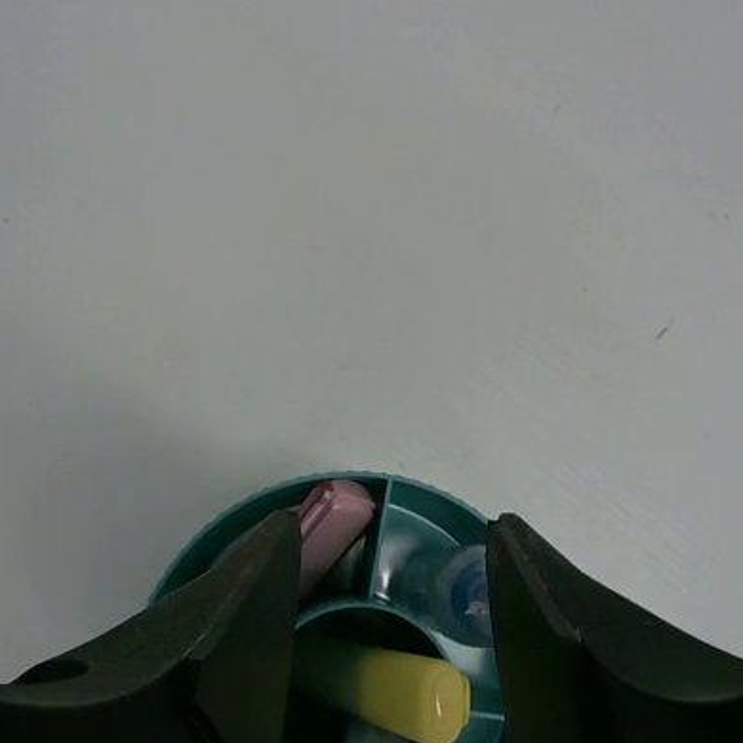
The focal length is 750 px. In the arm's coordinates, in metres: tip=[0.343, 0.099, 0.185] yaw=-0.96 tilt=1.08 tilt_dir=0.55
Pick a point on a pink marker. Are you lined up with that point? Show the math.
Pink marker: pixel (336, 513)
Going straight down, the gripper lands at: (362, 556)
Offset right in the picture ≈ -0.009 m
Offset up in the picture ≈ 0.015 m
Picture right, in the arm's axes = (cos(yaw), sin(yaw)) = (cos(-0.96), sin(-0.96)) = (0.574, -0.819)
Picture up, in the arm's axes = (-sin(yaw), cos(yaw)) = (0.819, 0.574)
Move = offset right × picture right + offset up × picture up = -0.009 × (0.574, -0.819) + 0.015 × (0.819, 0.574) = (0.007, 0.016) m
Goal = tip + move = (0.343, 0.099) + (0.007, 0.016) = (0.350, 0.115) m
Length of the move = √(0.007² + 0.016²) = 0.017 m
Lined up (within 0.02 m)? 0.017 < 0.02, so yes
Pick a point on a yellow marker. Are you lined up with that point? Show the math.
Yellow marker: pixel (406, 694)
Going straight down, the gripper lands at: (362, 556)
Offset right in the picture ≈ 0.011 m
Offset up in the picture ≈ -0.040 m
Picture right, in the arm's axes = (cos(yaw), sin(yaw)) = (cos(-0.96), sin(-0.96)) = (0.574, -0.819)
Picture up, in the arm's axes = (-sin(yaw), cos(yaw)) = (0.819, 0.574)
Move = offset right × picture right + offset up × picture up = 0.011 × (0.574, -0.819) + (-0.040) × (0.819, 0.574) = (-0.026, -0.032) m
Goal = tip + move = (0.343, 0.099) + (-0.026, -0.032) = (0.317, 0.067) m
Length of the move = √((-0.026)² + (-0.032)²) = 0.041 m
Lined up (within 0.02 m)? 0.041 ≥ 0.02, so no
